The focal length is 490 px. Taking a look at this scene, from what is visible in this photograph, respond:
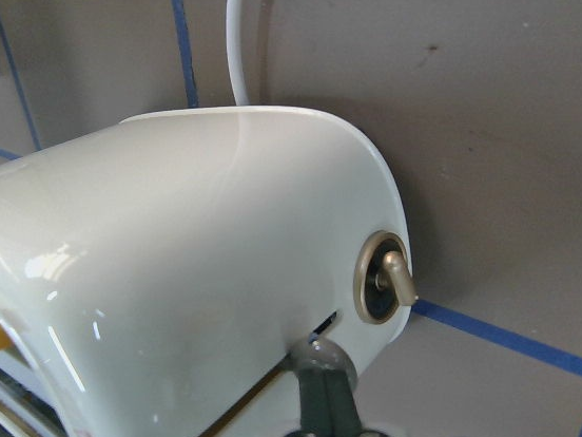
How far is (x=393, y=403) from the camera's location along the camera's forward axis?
0.987ft

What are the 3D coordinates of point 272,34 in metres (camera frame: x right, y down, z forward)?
(-0.009, -0.091, 0.242)

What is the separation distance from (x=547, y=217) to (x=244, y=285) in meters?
0.126

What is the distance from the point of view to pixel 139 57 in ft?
1.035

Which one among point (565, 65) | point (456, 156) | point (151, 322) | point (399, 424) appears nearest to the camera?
point (151, 322)

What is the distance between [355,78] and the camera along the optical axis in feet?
0.733

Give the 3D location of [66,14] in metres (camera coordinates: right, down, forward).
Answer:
(-0.160, -0.146, 0.348)

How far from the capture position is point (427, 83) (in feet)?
0.668

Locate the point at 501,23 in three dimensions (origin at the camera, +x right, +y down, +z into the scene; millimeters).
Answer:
(76, -71, 177)

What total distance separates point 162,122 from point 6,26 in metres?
0.249

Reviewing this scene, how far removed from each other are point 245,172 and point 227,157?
1.3 cm

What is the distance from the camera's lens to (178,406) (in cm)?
13.8

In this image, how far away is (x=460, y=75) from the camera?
194mm

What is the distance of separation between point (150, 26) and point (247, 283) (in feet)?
0.685

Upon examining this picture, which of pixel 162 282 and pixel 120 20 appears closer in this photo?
pixel 162 282

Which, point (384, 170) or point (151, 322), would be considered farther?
point (384, 170)

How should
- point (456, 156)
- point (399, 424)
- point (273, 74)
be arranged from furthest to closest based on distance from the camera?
point (399, 424) > point (273, 74) > point (456, 156)

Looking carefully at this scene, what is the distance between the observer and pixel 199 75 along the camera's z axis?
287mm

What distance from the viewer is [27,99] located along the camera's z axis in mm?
442

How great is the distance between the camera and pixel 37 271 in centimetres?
13.9

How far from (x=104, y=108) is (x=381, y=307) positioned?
0.268 meters

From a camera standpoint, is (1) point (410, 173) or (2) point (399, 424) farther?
(2) point (399, 424)

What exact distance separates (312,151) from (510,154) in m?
0.079
